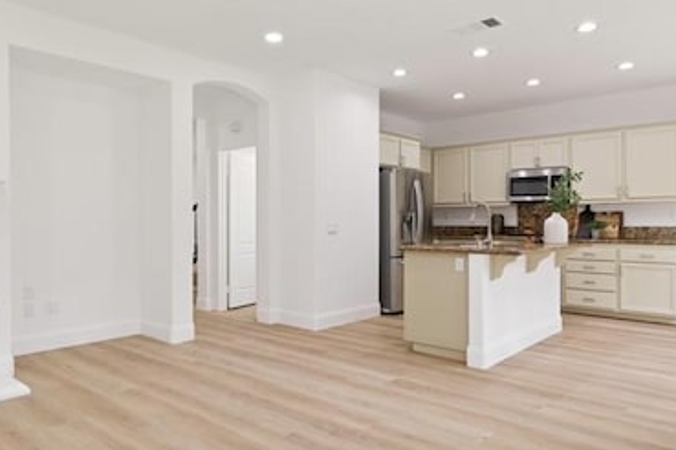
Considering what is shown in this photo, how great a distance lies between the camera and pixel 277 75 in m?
5.65

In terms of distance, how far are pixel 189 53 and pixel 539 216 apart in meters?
4.85

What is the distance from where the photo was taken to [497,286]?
165 inches

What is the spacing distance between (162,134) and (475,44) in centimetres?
291

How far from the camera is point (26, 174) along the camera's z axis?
420cm

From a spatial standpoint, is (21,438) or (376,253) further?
(376,253)

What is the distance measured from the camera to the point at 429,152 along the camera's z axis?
7.80 m

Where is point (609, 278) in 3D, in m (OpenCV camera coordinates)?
(3.05, 0.61, 6.05)

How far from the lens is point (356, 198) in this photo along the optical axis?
5926 millimetres

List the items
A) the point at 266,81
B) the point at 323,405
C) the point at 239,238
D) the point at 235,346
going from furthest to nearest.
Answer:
1. the point at 239,238
2. the point at 266,81
3. the point at 235,346
4. the point at 323,405

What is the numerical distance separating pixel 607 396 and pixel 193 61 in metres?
4.30

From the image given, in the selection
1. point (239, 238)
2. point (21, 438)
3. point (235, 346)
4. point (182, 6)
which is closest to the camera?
point (21, 438)

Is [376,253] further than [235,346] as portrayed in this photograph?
Yes

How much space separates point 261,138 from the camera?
18.8 feet

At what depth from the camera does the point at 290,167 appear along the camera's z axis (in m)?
5.63

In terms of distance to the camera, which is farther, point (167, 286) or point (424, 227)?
point (424, 227)

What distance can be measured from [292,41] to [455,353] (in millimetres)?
2971

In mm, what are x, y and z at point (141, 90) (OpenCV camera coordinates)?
(-1868, -1277, 4883)

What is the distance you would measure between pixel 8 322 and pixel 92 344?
1.11 meters

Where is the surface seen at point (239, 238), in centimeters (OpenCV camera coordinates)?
(-129, 18, 667)

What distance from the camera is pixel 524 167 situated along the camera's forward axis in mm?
6923

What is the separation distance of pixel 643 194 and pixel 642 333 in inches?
68.4

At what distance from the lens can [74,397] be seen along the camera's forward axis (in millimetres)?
3207
